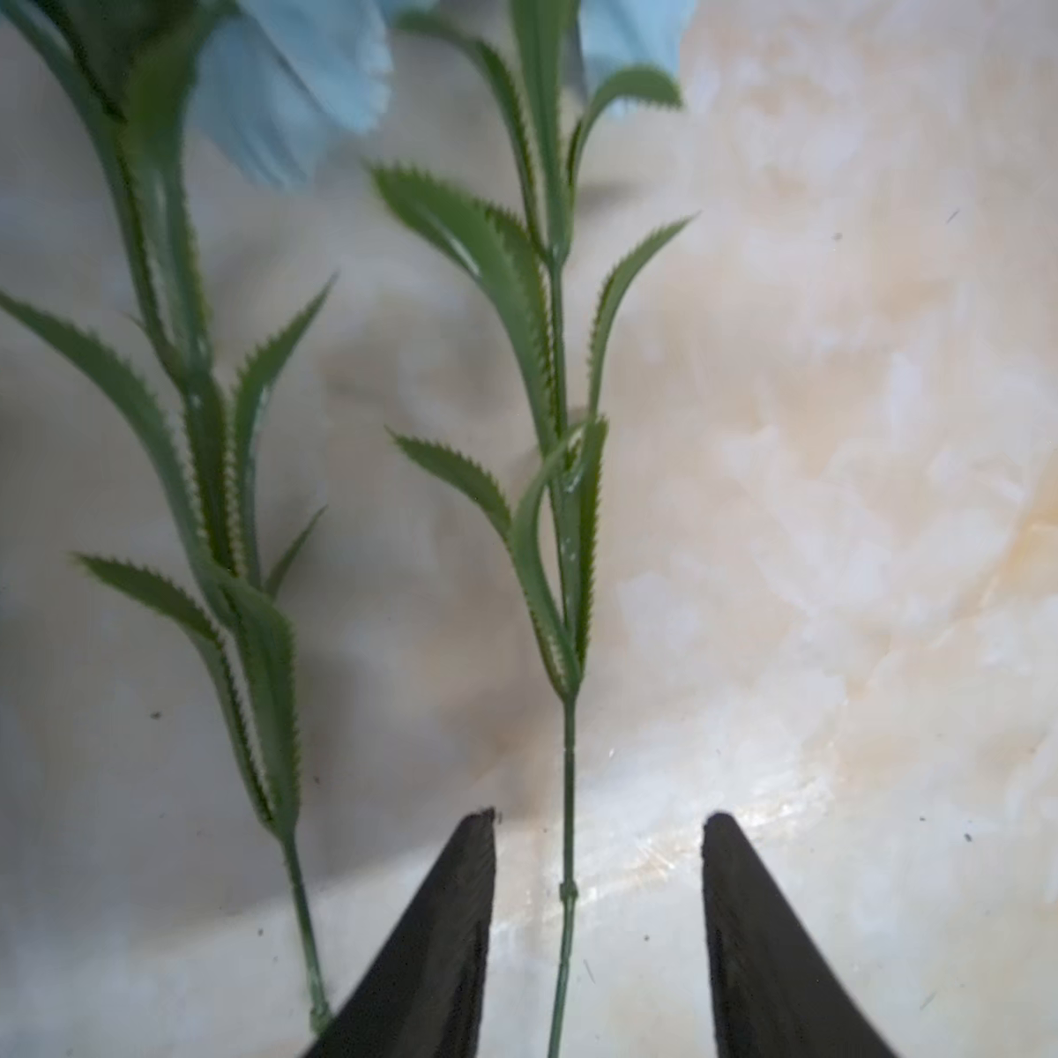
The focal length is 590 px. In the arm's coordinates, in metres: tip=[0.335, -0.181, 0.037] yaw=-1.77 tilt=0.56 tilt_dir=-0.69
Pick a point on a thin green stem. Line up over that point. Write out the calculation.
Thin green stem: at (288, 843)
Going straight down, the gripper lands at: (561, 776)
Gap right in the picture ≈ -0.052 m
Gap up in the picture ≈ -0.005 m
Picture right, in the arm's axes = (cos(yaw), sin(yaw)) = (cos(-1.77), sin(-1.77)) = (-0.198, -0.980)
Picture up, in the arm's axes = (-sin(yaw), cos(yaw)) = (0.980, -0.198)
Move = gap right * picture right + gap up * picture up = -0.052 * (-0.198, -0.980) + (-0.005) * (0.980, -0.198) = (0.005, 0.052) m
Goal = tip + move = (0.335, -0.181) + (0.005, 0.052) = (0.340, -0.129) m
Distance to move = sqrt(0.005^2 + 0.052^2) = 0.052 m
Lined up already (within 0.02 m)? 0.052 >= 0.02, so no
